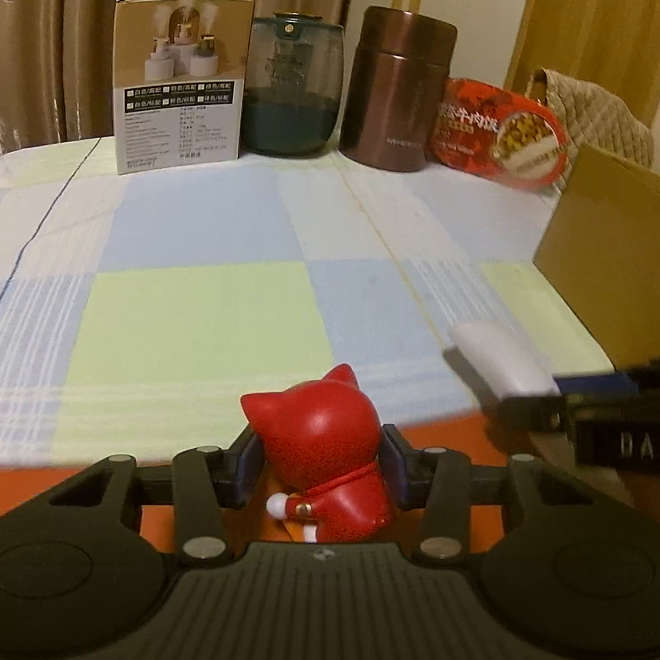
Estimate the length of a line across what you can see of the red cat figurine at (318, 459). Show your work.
True size ≈ 3.8 cm
Opposite edges: (273, 471), (378, 445)
Apparent size = √((378 − 273)² + (471 − 445)²) = 108 px
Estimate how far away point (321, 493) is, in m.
0.133
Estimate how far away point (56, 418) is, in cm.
16.5
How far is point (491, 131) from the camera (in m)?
0.453
